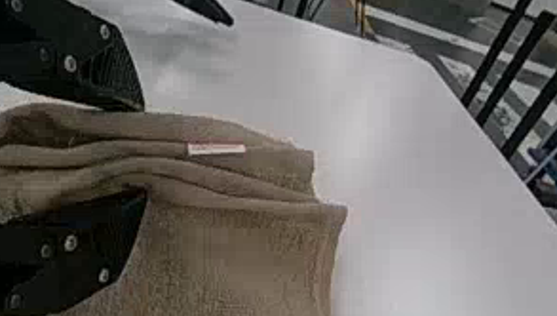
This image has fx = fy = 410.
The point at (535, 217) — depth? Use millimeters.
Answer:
Around 415 millimeters.
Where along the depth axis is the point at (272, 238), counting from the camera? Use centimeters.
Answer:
Around 24 centimeters.
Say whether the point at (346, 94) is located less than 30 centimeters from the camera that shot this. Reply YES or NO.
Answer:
NO.
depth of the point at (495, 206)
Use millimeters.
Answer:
Around 410 millimeters.
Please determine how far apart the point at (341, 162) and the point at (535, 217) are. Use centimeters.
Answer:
Around 21 centimeters.
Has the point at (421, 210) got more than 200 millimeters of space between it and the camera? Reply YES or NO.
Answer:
YES.
